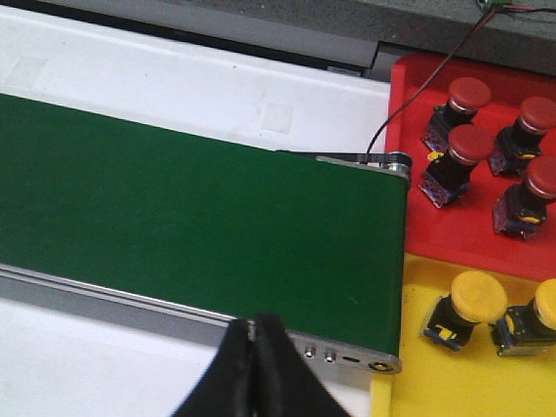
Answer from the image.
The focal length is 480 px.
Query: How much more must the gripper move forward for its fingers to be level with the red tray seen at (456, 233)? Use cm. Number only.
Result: 31.6
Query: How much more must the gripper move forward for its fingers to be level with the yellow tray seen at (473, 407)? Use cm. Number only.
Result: 19.5
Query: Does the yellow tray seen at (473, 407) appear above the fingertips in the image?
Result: no
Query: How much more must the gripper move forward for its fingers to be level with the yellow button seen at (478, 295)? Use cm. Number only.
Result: 19.4
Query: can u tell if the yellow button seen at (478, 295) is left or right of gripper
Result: right
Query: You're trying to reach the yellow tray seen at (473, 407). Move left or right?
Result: right
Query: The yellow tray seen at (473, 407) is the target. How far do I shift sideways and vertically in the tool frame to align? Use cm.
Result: right 16.3, down 18.6
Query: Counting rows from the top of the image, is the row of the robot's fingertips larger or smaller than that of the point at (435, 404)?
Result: smaller
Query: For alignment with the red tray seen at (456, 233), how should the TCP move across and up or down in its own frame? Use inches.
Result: right 7.2, down 3.7
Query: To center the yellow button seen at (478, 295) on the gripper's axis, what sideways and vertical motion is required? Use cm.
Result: right 15.0, down 9.0
